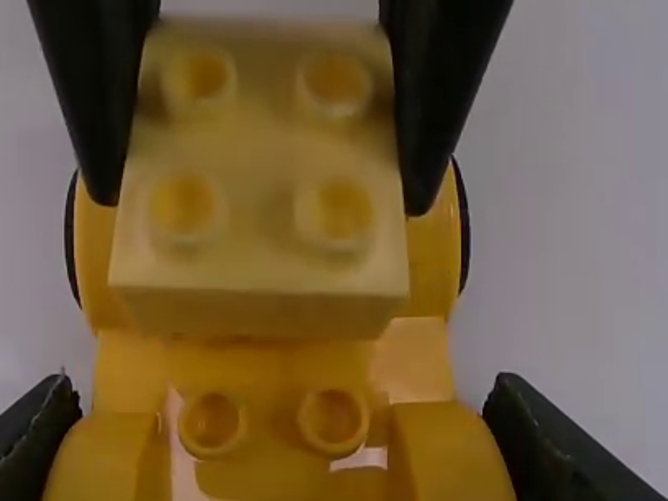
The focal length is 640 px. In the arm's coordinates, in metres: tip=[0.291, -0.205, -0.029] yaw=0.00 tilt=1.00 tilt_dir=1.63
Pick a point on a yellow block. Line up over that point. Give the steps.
Yellow block: pixel (260, 216)
Where the gripper would land: (268, 417)
Offset right in the picture ≈ 0.002 m
Offset up in the picture ≈ 0.016 m
Picture right, in the arm's axes = (cos(yaw), sin(yaw)) = (cos(0.00), sin(0.00)) = (1.000, 0.000)
Picture up, in the arm's axes = (-sin(yaw), cos(yaw)) = (0.000, 1.000)
Move = offset right × picture right + offset up × picture up = 0.002 × (1.000, 0.000) + 0.016 × (0.000, 1.000) = (0.002, 0.016) m
Target = tip + move = (0.291, -0.205) + (0.002, 0.016) = (0.293, -0.189) m
Distance to move = √(0.002² + 0.016²) = 0.016 m
Already lined up (within 0.02 m)? 0.016 < 0.02, so yes
